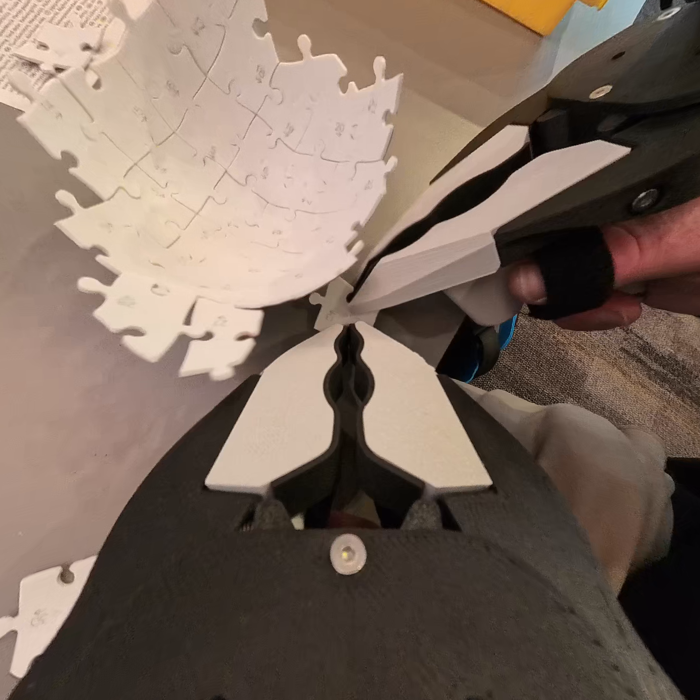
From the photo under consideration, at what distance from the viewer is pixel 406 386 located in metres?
0.09

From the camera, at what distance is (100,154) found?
0.11 m

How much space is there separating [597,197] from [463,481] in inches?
3.31

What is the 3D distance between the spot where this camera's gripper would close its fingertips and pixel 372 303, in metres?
0.02

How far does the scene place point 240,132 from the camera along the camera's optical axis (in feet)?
0.45

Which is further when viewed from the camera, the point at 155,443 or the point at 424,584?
the point at 155,443

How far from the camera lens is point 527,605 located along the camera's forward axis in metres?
0.04

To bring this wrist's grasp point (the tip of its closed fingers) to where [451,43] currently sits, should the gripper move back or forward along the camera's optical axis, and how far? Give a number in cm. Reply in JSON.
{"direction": "forward", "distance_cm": 6.8}

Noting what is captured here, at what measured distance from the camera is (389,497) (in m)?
0.07

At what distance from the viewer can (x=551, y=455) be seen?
0.19 meters

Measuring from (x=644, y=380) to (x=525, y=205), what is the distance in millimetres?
1390

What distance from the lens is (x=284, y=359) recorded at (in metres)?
0.10

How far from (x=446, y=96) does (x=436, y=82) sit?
0.01m

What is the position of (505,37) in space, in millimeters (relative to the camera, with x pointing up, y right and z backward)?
(237, 118, -223)

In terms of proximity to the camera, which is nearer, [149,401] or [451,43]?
[149,401]

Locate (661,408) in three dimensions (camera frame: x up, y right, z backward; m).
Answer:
(-0.206, 1.100, -1.036)

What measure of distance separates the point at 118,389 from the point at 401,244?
0.449ft

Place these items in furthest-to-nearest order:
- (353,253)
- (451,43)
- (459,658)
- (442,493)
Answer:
(451,43)
(353,253)
(442,493)
(459,658)

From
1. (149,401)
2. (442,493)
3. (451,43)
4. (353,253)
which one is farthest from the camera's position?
(451,43)

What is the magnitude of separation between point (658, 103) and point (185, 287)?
0.518 feet

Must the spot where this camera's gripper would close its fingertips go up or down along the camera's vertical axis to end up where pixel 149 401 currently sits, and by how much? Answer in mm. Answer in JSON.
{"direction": "down", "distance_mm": 33}

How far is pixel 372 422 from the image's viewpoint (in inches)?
3.06

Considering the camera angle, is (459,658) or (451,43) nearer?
(459,658)

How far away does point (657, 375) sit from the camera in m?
1.06

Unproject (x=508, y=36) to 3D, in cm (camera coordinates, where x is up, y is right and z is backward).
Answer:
(23.9, 12.1, -22.3)

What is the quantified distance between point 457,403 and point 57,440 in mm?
153

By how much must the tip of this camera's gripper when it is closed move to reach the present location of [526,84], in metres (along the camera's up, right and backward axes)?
(0.184, 0.129, -0.073)
